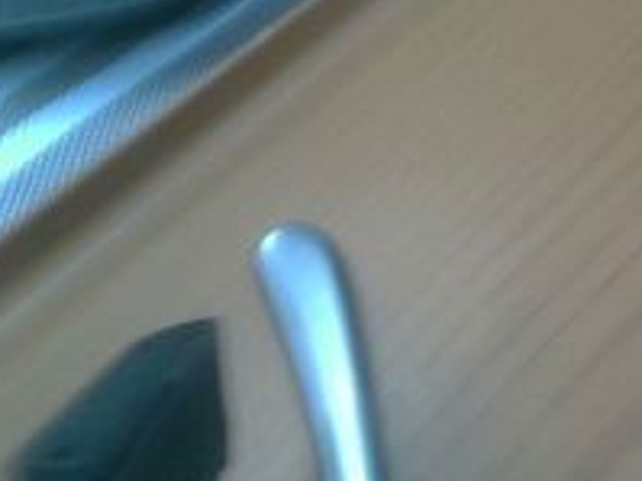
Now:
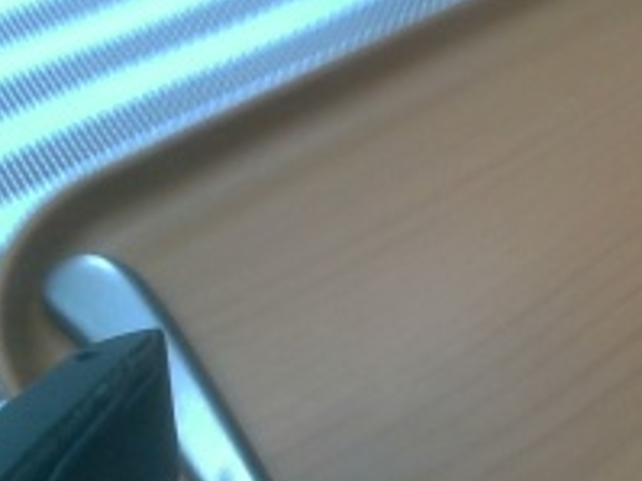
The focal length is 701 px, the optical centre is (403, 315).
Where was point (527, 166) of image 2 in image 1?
hidden
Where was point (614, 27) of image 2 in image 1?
[287, 146]
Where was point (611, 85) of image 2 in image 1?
[285, 220]
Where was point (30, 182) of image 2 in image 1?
out of view
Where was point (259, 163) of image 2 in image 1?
out of view
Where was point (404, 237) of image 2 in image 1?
out of view
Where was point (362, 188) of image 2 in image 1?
out of view
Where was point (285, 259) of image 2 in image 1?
out of view
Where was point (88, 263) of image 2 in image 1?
out of view
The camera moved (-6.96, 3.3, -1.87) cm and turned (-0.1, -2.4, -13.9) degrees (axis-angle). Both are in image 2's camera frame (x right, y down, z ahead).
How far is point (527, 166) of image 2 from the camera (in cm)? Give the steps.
Match in image 1: hidden, so can't triangulate
Estimated depth: about 16.9 cm
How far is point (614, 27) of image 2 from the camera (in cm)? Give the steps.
Match in image 1: (287, 146)
Lens distortion: small
With the camera's turn undone = (287, 146) rotated by (0.1, 2.4, 13.9) degrees = (360, 126)
Parallax in x = 360 - 614 = -254 px
Pixels from centre = 360 - 403 = -43 px
Depth = (focal length * move right - pixels from centre * move ahead) / parallax = (701 * (-6.96) - (-43) * (-1.87)) / (-254) = (-4878.96 - 80.41) / (-254) = -4959.37 / (-254) = 19.5 cm
